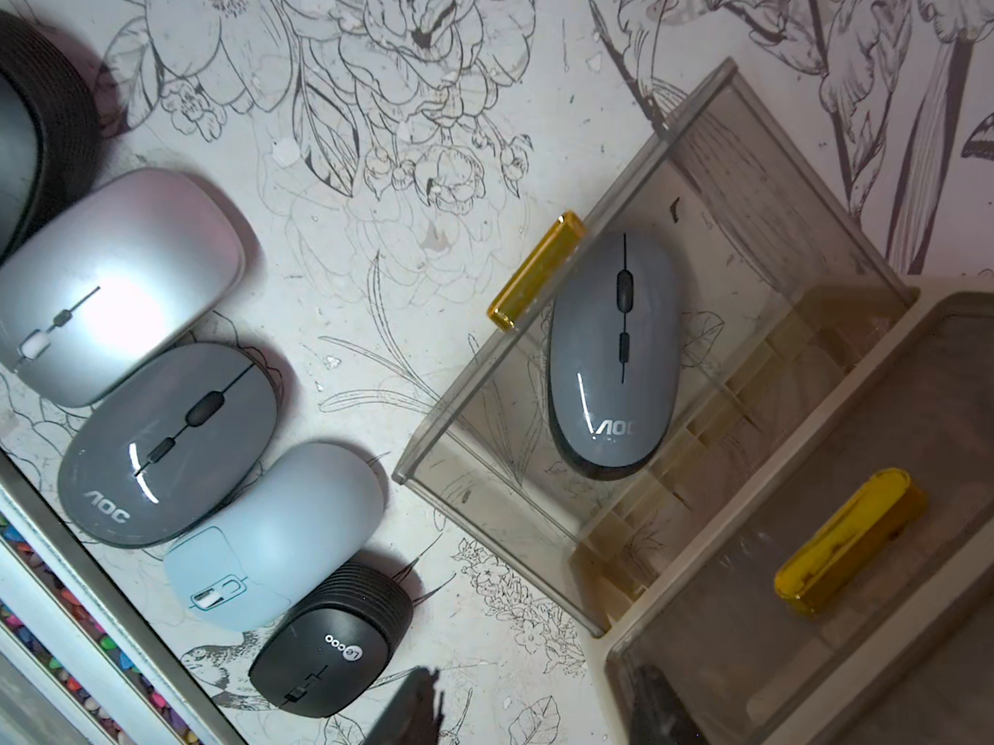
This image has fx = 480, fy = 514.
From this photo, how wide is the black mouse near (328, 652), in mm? about 57 mm
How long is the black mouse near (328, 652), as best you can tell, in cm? about 9.4 cm
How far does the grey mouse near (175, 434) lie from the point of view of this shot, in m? about 0.210 m
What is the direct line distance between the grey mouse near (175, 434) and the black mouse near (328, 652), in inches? about 4.9 in
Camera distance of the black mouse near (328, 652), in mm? about 251 mm
